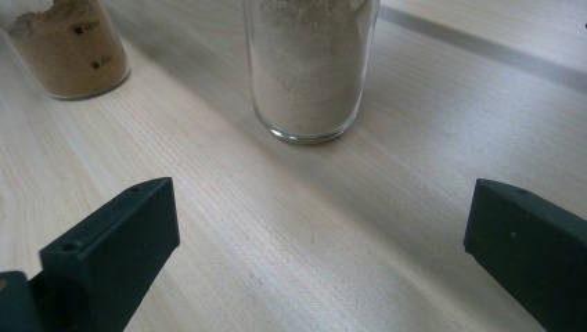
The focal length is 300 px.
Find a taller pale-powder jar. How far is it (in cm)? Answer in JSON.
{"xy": [309, 68], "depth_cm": 14.4}
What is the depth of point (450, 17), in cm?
28.9
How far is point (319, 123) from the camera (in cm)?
16.6
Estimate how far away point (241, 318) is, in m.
0.114
